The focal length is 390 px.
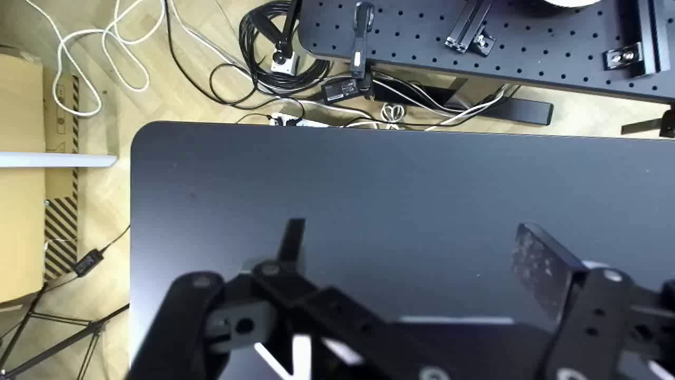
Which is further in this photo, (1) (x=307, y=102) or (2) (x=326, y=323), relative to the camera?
(1) (x=307, y=102)

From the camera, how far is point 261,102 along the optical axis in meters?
1.445

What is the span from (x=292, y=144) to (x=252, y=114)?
3.283ft

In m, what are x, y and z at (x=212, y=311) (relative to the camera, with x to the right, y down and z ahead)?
(-0.032, 0.030, 0.097)

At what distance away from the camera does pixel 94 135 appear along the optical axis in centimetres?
159.3

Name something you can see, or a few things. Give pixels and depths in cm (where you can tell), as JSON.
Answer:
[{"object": "black perforated table", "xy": [416, 47], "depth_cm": 57.2}, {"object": "dark table", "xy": [369, 179]}]

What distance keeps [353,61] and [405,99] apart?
65.6cm

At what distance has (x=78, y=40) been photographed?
5.134 ft

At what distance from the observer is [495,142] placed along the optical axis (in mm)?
480

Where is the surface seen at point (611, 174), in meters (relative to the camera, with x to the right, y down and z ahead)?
(0.328, -0.021, 0.467)

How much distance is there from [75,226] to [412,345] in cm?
193.2

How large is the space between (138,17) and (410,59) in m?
1.389

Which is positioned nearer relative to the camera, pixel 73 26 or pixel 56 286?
pixel 73 26

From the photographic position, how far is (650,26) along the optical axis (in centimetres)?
51.5

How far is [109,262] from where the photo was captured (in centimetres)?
164.0

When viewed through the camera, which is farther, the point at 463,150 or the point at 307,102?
the point at 307,102

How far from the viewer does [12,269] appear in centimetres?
141.8

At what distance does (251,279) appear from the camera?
0.371ft
